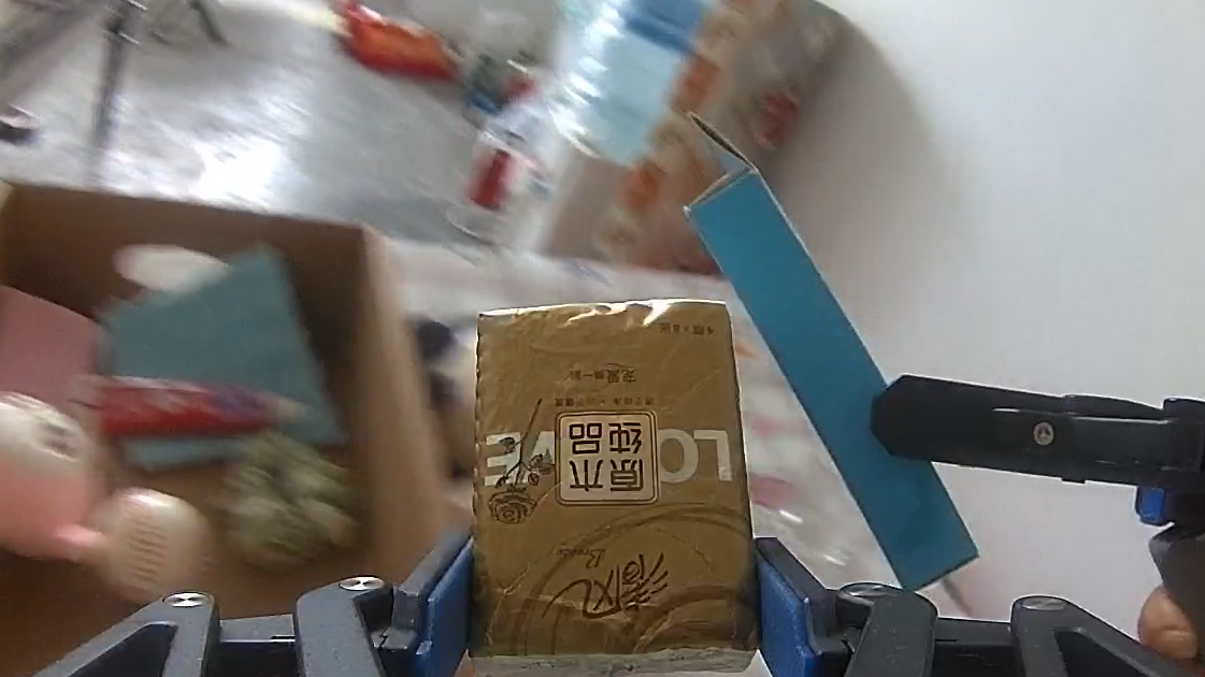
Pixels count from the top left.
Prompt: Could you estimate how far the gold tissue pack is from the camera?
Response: around 12.4 cm

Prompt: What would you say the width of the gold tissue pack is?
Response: around 4.2 cm

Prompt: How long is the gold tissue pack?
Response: around 6.0 cm

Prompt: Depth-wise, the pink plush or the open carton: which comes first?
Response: the pink plush

